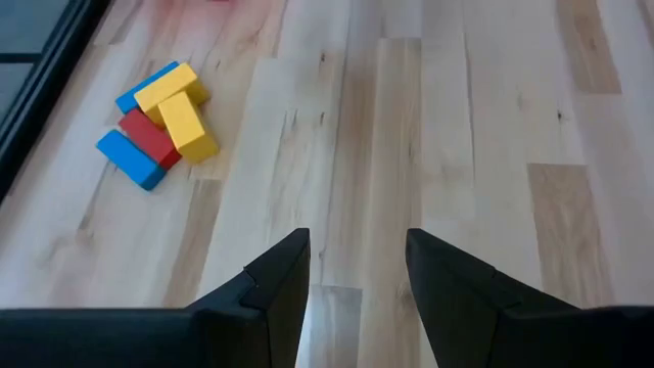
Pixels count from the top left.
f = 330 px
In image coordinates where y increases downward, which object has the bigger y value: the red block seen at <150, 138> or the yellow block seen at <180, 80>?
the red block
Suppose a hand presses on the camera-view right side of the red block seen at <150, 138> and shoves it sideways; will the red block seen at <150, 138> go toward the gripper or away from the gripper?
away from the gripper
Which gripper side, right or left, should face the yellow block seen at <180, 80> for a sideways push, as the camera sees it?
left
